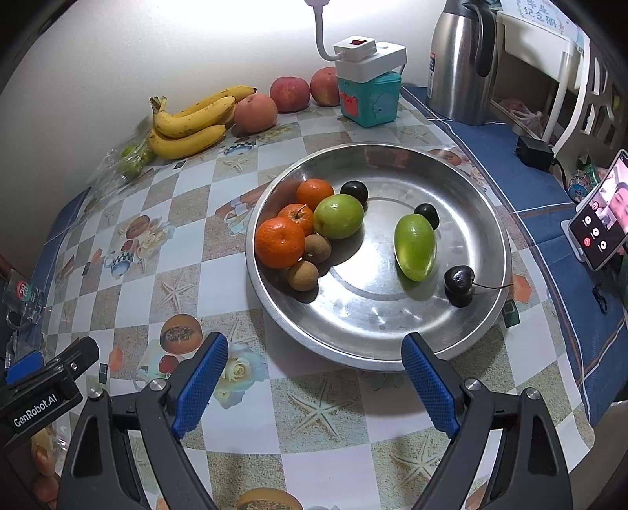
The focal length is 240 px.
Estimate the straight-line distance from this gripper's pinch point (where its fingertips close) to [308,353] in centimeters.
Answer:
5.8

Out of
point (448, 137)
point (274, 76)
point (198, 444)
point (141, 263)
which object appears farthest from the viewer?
point (274, 76)

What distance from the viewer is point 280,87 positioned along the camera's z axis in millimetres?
330

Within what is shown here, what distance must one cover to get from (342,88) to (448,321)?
0.343 m

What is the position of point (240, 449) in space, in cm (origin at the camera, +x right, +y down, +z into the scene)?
(-5.7, 14.2, 14.5)

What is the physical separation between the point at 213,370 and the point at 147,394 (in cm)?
3.4

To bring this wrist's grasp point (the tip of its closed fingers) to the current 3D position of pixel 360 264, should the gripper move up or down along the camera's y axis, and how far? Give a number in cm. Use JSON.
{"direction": "up", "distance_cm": 4.1}

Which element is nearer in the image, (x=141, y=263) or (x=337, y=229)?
(x=337, y=229)

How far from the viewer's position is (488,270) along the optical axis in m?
0.169

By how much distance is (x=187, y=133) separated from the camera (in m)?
0.323

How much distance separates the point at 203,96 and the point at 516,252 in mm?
590

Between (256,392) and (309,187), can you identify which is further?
(309,187)

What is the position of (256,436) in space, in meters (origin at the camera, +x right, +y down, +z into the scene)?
(-0.044, 0.129, 0.150)

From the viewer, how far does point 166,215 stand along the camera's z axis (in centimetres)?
28.3

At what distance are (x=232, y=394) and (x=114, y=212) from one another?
0.391 meters

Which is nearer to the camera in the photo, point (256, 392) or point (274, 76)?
point (256, 392)

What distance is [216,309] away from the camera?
208 millimetres

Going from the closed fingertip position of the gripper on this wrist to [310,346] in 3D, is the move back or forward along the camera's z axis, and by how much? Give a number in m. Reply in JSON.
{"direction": "forward", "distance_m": 0.021}

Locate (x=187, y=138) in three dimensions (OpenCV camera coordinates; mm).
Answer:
(-214, -225, 328)

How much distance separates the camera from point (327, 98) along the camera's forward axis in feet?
1.142

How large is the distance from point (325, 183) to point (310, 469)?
25.0cm

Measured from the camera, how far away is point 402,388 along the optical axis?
0.509 ft

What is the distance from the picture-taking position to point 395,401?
5.96 inches

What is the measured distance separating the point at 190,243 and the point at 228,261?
63mm

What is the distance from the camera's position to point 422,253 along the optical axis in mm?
172

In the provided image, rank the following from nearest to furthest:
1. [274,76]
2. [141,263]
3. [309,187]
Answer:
[309,187], [141,263], [274,76]

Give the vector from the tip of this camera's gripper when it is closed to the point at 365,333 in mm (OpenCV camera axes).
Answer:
(39, 13, 49)
